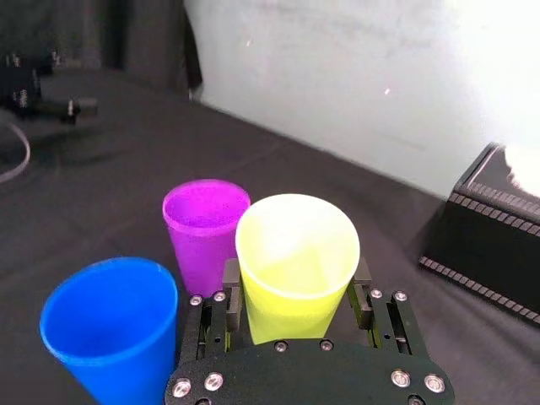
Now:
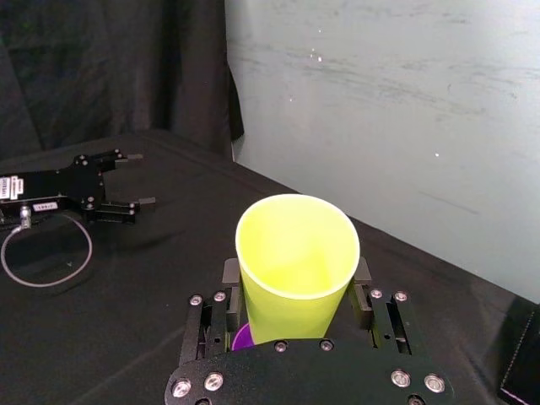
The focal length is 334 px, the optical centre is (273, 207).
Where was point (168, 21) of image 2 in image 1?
out of view
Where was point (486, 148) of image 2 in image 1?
[432, 81]
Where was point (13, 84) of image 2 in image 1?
out of view
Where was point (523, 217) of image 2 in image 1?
[464, 147]
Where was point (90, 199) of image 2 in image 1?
[23, 94]
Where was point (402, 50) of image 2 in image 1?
out of view
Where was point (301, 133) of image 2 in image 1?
[260, 77]
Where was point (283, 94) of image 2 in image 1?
[241, 35]
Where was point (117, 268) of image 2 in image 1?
[60, 178]
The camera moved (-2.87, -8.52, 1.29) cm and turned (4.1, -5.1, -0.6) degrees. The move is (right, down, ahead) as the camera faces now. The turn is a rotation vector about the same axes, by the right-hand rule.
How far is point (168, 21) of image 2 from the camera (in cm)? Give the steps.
Same point in image 1: out of view, so can't triangulate
Estimated depth: about 79.2 cm
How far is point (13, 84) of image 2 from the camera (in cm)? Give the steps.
Same point in image 1: out of view, so can't triangulate
Estimated depth: about 62.7 cm
